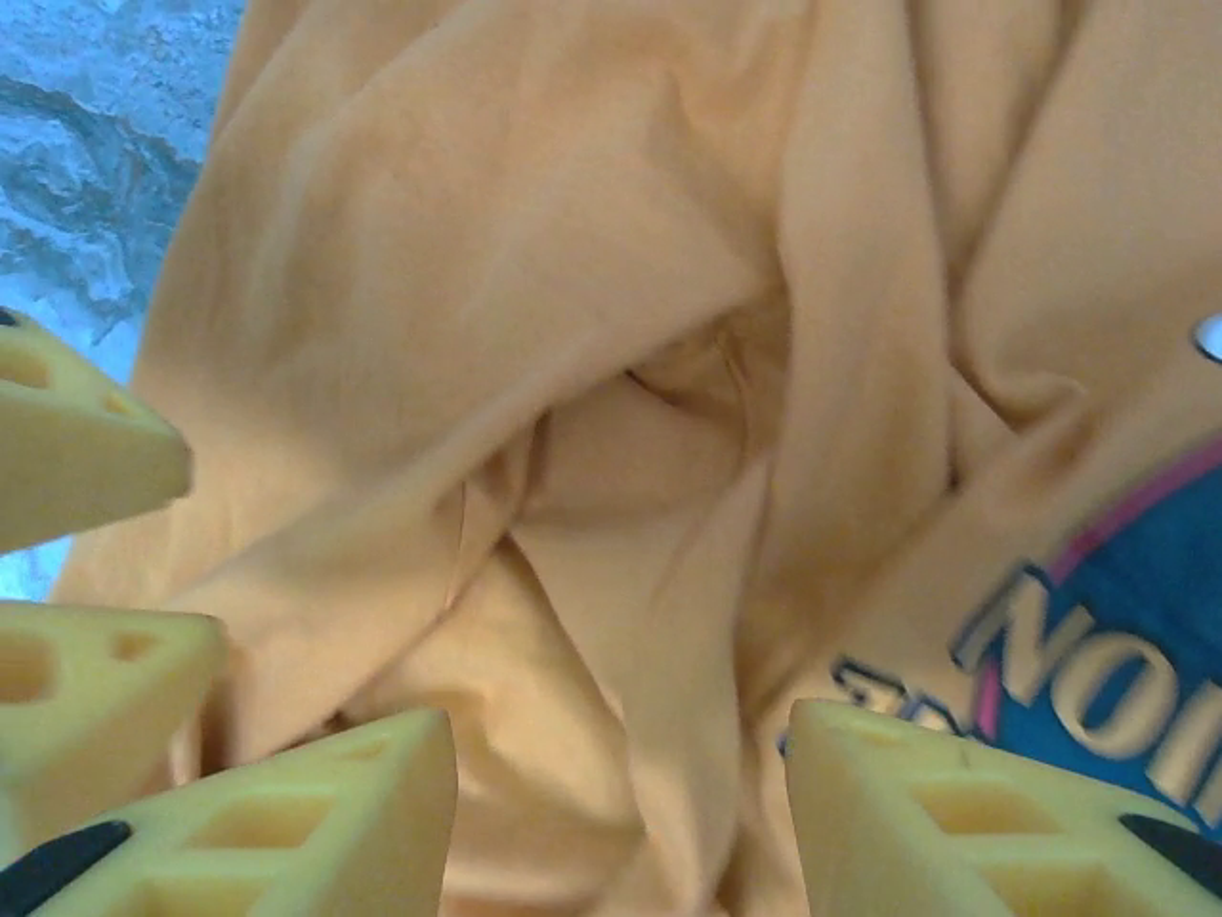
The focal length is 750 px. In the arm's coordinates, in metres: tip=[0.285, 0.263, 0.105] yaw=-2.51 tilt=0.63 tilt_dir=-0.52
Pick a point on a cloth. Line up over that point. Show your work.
Cloth: at (745, 300)
Going straight down, the gripper lands at: (695, 680)
Offset right in the image ~ 0.011 m
Offset up in the image ~ 0.075 m
Image right, in the arm's axes = (cos(yaw), sin(yaw)) = (cos(-2.51), sin(-2.51)) = (-0.807, -0.590)
Image up, in the arm's axes = (-sin(yaw), cos(yaw)) = (0.590, -0.807)
Move = offset right * image right + offset up * image up = 0.011 * (-0.807, -0.590) + 0.075 * (0.590, -0.807) = (0.035, -0.067) m
New position = tip + move = (0.285, 0.263) + (0.035, -0.067) = (0.320, 0.196) m
Length of the move = sqrt(0.035**2 + (-0.067)**2) = 0.076 m
Lined up already (within 0.02 m)? 0.076 >= 0.02, so no
